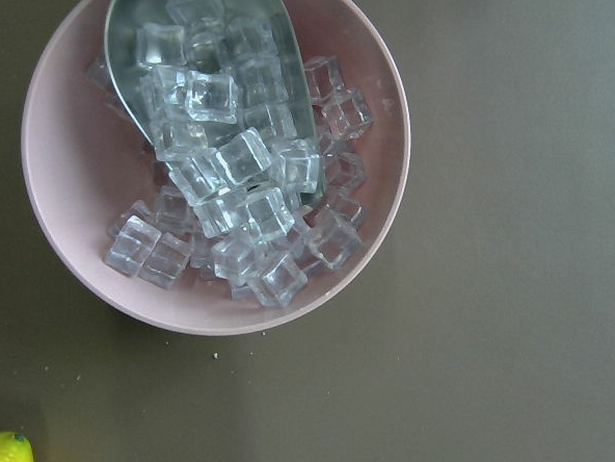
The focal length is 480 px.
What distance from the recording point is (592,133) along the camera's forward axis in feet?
1.07

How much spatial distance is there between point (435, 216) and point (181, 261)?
0.561 feet

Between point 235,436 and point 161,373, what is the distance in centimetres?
6.7

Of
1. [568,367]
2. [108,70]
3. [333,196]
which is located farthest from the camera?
[568,367]

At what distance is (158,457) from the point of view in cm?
32.9

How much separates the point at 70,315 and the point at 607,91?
0.40 metres

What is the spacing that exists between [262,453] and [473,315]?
17.2 cm

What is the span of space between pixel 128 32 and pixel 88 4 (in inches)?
1.04

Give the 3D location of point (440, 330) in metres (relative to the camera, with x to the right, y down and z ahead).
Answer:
(0.091, 0.068, 0.327)

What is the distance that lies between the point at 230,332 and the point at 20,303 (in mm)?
193

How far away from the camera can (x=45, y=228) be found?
0.792ft

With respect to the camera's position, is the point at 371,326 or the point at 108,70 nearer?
the point at 108,70

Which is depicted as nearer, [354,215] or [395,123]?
[395,123]

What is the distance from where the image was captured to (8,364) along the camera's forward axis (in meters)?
0.34

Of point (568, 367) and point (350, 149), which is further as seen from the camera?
point (568, 367)

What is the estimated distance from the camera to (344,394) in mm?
328

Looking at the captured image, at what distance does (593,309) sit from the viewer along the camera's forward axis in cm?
32.6

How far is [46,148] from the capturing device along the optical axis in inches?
9.96

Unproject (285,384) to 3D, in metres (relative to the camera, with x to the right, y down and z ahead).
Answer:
(-0.015, 0.105, 0.329)

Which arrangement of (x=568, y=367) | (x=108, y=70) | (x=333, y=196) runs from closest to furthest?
1. (x=108, y=70)
2. (x=333, y=196)
3. (x=568, y=367)

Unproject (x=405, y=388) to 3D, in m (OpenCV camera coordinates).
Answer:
(0.067, 0.108, 0.327)

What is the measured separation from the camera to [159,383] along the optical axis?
33.0 centimetres

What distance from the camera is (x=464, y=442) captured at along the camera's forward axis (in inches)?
12.86
